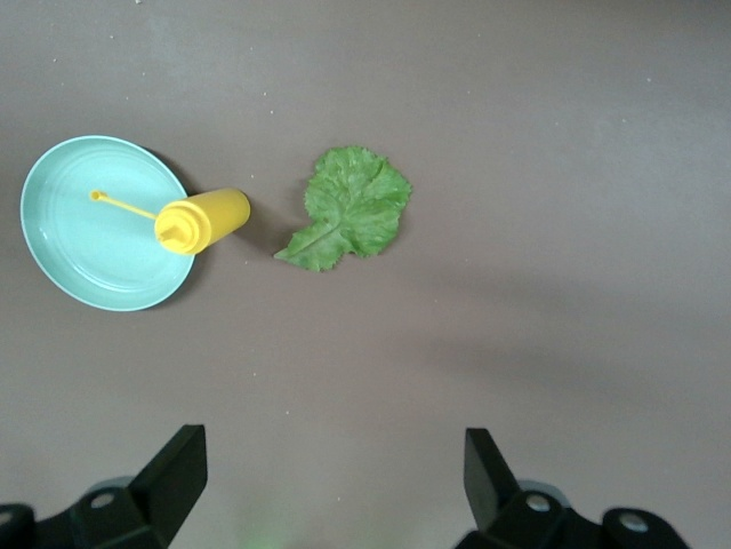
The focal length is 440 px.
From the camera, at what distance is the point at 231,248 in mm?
524

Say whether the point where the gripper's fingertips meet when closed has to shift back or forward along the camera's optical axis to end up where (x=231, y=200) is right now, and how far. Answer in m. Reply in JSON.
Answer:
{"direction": "forward", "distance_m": 0.290}

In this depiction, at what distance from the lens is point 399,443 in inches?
23.21

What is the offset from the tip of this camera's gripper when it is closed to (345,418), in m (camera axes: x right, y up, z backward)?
(-0.019, -0.126, -0.417)

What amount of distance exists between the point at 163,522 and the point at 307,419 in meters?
0.480

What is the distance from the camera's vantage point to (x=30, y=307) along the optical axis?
1.801 feet

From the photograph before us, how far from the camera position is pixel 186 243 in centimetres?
36.8

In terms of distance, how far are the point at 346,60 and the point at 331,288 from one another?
254mm

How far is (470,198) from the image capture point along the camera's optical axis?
50.3cm

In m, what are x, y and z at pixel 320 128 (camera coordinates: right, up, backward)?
(-0.053, 0.162, -0.485)

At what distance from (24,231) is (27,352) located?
17.4 centimetres

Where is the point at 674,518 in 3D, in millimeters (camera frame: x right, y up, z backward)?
(429, -340, -615)

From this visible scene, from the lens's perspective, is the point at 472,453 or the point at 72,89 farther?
the point at 72,89

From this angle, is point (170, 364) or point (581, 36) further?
point (170, 364)

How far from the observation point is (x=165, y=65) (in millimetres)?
470

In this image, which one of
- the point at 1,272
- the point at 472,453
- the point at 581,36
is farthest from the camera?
the point at 1,272

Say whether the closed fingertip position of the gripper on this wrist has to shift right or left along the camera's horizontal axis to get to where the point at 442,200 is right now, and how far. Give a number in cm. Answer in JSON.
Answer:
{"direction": "right", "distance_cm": 9.5}

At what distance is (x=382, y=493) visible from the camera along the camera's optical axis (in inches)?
24.12

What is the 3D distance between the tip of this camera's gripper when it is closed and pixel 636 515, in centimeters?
9.8

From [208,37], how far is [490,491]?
505 mm

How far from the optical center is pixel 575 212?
0.504 meters

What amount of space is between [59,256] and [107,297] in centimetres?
7.2

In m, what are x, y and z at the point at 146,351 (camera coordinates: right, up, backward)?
(-0.284, -0.096, -0.562)

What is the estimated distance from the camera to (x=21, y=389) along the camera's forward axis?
0.580 metres

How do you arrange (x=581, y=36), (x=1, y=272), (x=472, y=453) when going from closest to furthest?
(x=472, y=453)
(x=581, y=36)
(x=1, y=272)

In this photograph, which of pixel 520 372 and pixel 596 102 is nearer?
pixel 596 102

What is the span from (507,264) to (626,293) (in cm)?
15.0
